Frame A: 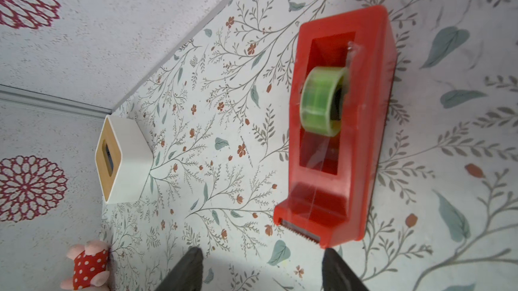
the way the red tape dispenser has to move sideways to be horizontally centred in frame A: left.
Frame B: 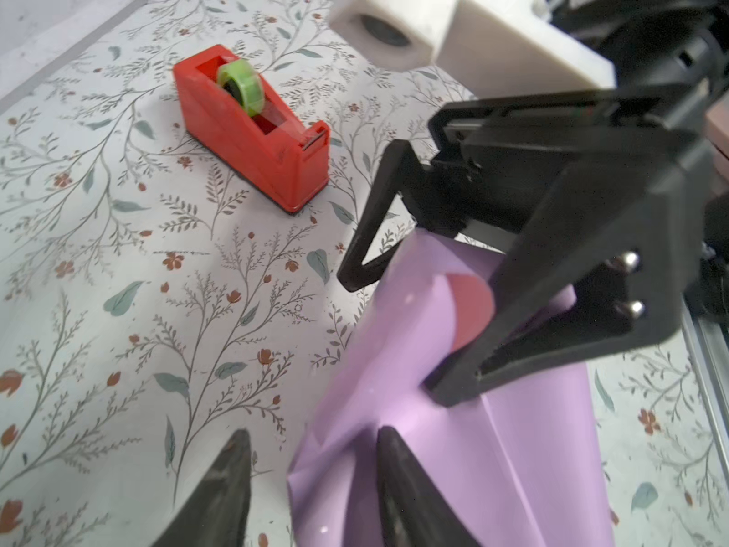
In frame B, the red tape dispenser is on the left.
